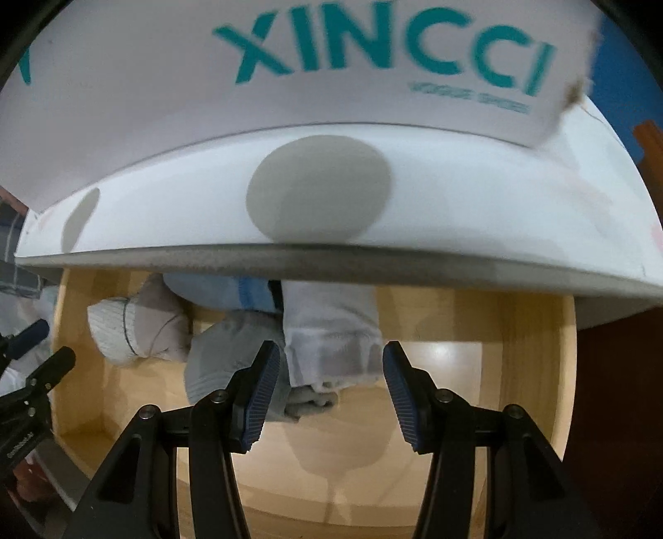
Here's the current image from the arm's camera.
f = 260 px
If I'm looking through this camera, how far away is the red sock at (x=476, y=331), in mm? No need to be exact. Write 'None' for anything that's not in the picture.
None
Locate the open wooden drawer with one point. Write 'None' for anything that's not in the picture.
(x=535, y=332)
